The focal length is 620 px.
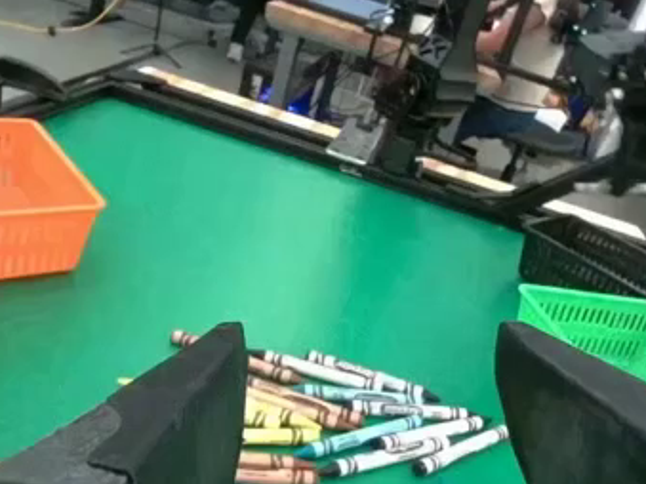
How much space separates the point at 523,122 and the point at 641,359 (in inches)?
62.85

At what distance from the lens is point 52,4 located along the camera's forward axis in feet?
11.881

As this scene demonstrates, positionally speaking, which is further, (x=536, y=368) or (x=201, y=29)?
(x=201, y=29)

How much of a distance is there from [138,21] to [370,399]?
12.546ft

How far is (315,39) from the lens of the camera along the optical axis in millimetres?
1832

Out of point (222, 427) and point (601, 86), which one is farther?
point (601, 86)

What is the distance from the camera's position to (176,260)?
45.4 centimetres

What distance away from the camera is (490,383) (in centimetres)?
42.6

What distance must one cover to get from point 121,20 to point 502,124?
105.97 inches

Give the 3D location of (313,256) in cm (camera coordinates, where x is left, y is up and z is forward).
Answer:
(0.8, -1.2, 51.9)

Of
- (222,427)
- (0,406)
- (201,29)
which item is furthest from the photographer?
(201,29)

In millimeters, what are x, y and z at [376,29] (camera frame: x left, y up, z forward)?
(-157, 631, 1835)

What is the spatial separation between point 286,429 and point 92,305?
0.487ft

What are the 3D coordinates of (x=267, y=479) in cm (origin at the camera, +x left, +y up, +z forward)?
(2.7, -11.4, 29.6)

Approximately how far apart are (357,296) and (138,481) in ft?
1.395

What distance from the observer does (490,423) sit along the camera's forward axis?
38.7 cm

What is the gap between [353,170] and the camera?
2.348 ft

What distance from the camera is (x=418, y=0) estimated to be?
1.773 m

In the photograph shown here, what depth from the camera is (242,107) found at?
780mm

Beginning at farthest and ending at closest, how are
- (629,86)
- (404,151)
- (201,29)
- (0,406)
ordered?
(201,29), (404,151), (629,86), (0,406)

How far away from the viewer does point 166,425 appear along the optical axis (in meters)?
0.068

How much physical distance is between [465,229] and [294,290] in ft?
0.886

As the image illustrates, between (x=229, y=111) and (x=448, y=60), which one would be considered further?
(x=229, y=111)
